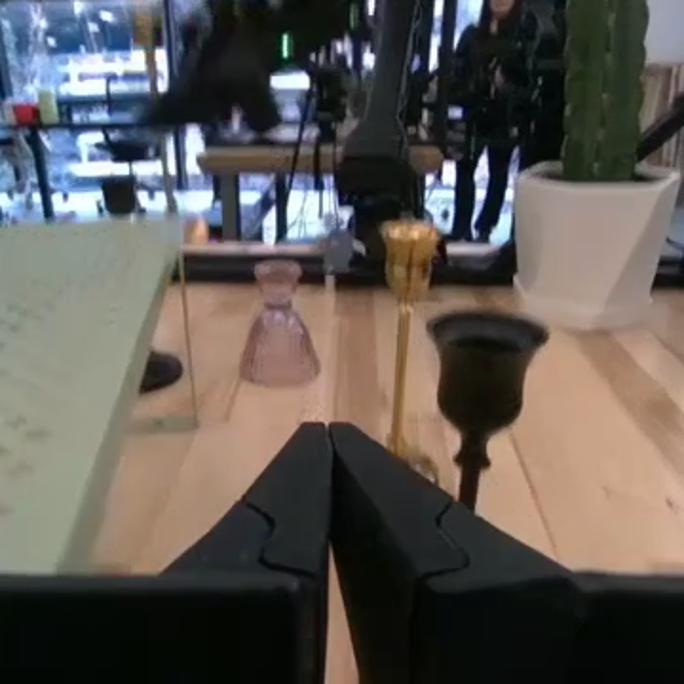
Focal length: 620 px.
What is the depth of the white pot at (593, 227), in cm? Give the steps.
Physical size ≈ 14.2 cm
Edges: (591, 328), (597, 182)
Size in pixels = √((597 - 591)² + (328 - 182)²) = 146 px
Distance = focal length × physical size / size in pixels = 620 × 14.2 / 146 = 60.3 cm
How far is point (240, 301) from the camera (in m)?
0.73
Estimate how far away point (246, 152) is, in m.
1.99
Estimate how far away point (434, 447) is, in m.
0.44
